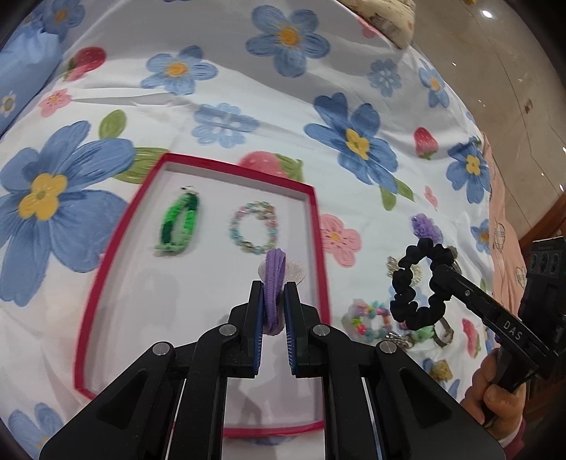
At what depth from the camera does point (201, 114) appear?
0.316 metres

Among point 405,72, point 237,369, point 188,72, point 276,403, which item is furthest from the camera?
point 405,72

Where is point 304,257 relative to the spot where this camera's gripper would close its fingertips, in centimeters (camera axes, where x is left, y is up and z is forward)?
(-3.7, 0.7, 12.4)

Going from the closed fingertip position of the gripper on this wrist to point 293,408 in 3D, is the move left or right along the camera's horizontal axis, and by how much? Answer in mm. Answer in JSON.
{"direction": "right", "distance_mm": 19}

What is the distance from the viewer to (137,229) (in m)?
0.197

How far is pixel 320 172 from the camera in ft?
1.144

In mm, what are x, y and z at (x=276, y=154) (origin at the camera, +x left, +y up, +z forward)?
(-6, 125, 332)

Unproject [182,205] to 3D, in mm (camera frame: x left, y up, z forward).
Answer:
(102, 31, 229)

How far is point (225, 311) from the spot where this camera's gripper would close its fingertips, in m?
0.082

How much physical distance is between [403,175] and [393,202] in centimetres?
18.1

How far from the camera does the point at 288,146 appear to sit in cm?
35.1

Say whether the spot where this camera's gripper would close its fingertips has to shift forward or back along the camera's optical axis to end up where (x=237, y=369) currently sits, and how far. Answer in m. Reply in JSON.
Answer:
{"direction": "back", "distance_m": 0.066}

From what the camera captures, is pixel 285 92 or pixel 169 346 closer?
pixel 169 346

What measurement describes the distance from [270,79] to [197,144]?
21.7cm

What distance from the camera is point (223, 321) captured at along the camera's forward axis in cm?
18.3

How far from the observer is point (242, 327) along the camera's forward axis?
0.083 metres

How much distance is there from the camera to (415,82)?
398mm

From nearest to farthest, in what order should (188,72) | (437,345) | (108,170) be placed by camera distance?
(108,170) < (437,345) < (188,72)

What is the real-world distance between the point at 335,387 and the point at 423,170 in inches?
28.12

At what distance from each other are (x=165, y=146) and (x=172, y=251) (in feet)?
0.551

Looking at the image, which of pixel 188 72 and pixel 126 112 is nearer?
pixel 126 112

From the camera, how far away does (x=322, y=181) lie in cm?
33.9

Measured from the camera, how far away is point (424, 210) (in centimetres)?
47.4

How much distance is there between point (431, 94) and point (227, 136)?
60.4 cm

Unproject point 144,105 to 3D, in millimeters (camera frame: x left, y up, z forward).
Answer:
(217, 216, 275)

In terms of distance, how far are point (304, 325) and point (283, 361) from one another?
0.404 ft

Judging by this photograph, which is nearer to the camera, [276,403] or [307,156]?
[276,403]
